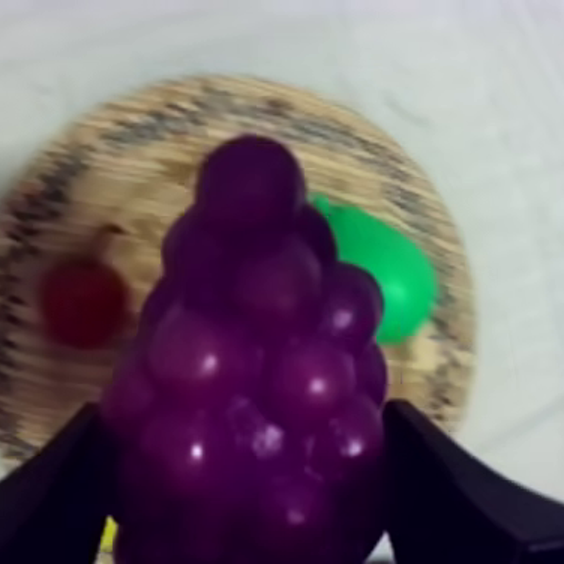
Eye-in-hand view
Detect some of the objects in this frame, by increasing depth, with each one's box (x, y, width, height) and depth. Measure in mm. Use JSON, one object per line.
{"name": "red cherry", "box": [40, 260, 89, 90], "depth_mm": 294}
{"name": "green plastic fruit", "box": [312, 195, 126, 149], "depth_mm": 304}

